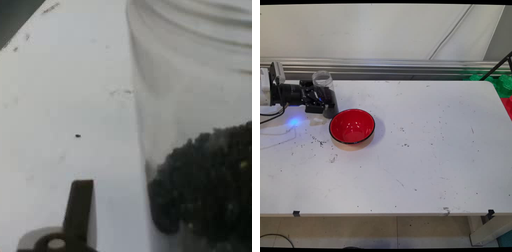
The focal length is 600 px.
- From this vantage point, how far off is the point at [111, 215]?
[1] 188 mm
[2] 295 mm
- 2
- what's the real distance the point at [111, 113] to the point at [128, 166]
[1] 383 mm
[2] 188 mm
[3] 45 mm
[4] 92 mm
- 3
- What is the direct line distance between the point at [79, 101] and the point at [111, 11]?
[1] 104 mm
[2] 50 mm
[3] 24 mm
- 1
- depth of the point at [111, 11]
[1] 259 mm
[2] 439 mm
- 2
- What depth would a depth sensor at the camera report for the point at [111, 113]?
[1] 352 mm
[2] 610 mm
- 1
- Can you tell how far the point at [51, 80] is from the camera?
[1] 234 mm
[2] 621 mm
[3] 382 mm
- 3
